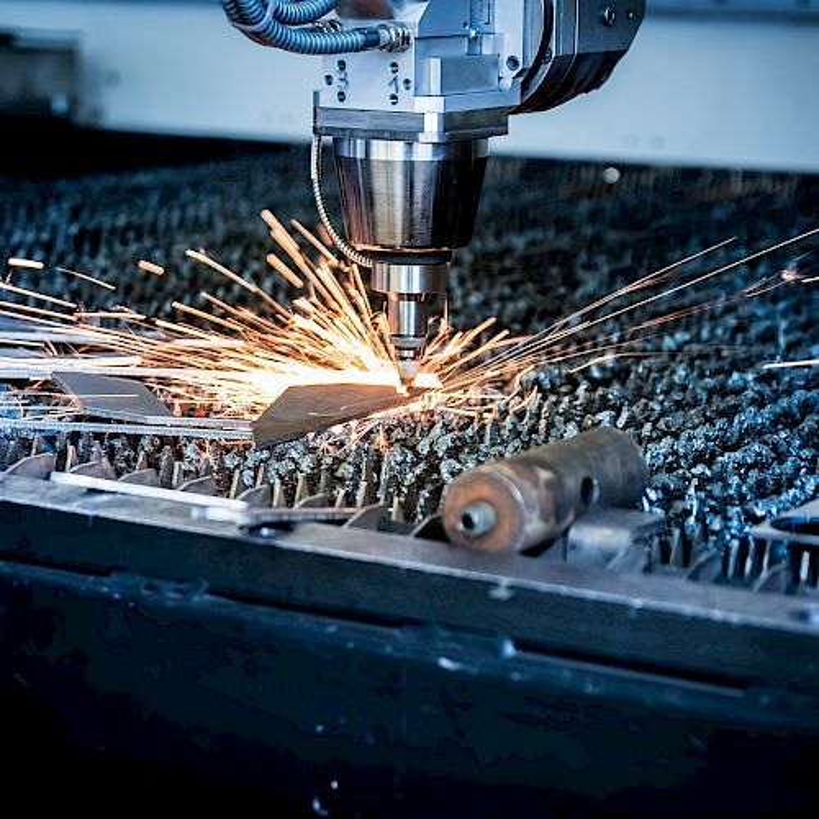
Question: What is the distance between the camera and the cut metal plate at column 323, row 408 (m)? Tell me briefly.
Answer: 1.54 meters, roughly.

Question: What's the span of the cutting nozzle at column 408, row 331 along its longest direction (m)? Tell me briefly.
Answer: Approximately 0.06 meters.

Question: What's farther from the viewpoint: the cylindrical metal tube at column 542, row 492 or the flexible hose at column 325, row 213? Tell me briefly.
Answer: Farther: the flexible hose

